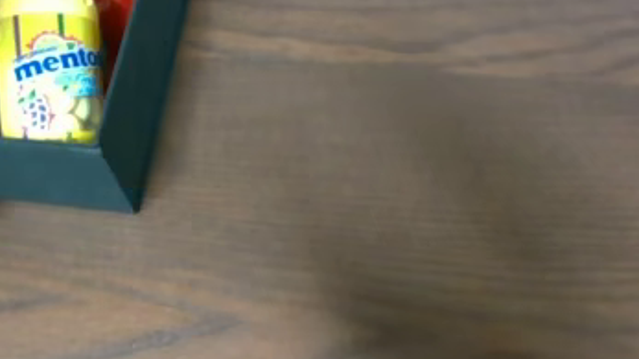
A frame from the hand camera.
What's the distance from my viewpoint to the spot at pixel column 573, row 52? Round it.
42 centimetres
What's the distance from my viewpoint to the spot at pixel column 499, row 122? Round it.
39 centimetres
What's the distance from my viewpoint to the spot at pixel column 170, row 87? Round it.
39 centimetres
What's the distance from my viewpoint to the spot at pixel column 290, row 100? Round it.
39 centimetres
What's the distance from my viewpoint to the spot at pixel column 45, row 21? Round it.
29 centimetres
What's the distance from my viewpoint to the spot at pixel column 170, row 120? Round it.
38 centimetres
